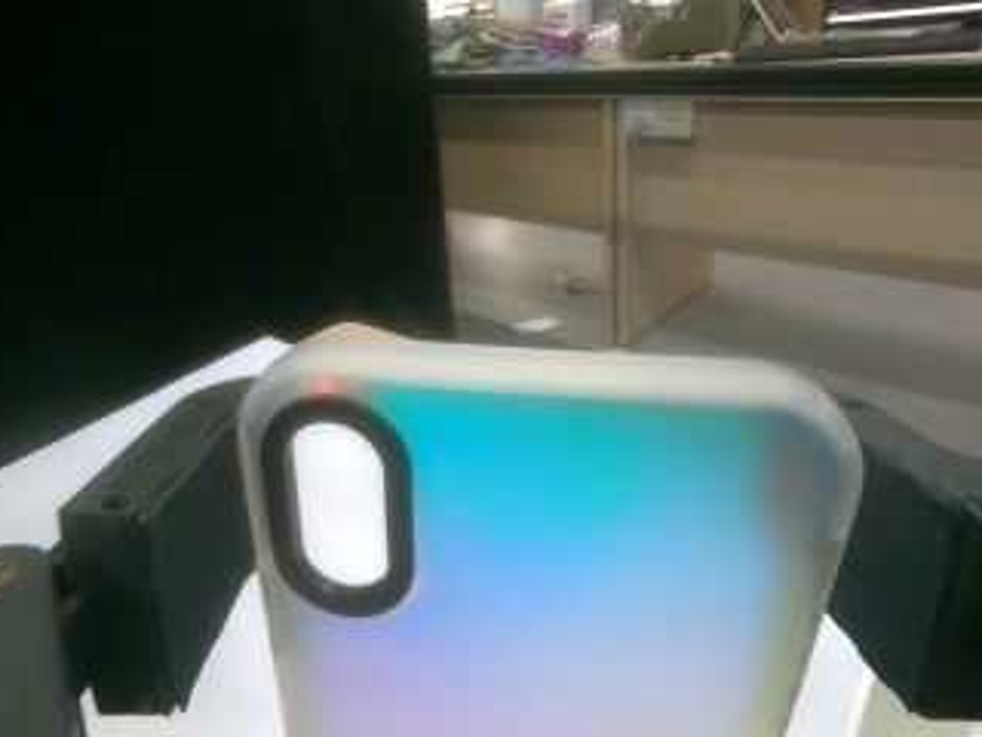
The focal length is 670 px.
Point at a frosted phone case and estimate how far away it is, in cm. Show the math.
Pixel: (618, 502)
Endpoints: (256, 537), (845, 537)
Size in pixels = 845 - 256 = 589 px
True size ≈ 6.5 cm
Depth = focal length · true size / size in pixels = 670 · 6.5 / 589 = 7.4 cm
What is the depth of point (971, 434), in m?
1.417
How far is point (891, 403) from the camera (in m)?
1.542
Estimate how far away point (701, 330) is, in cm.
193.9
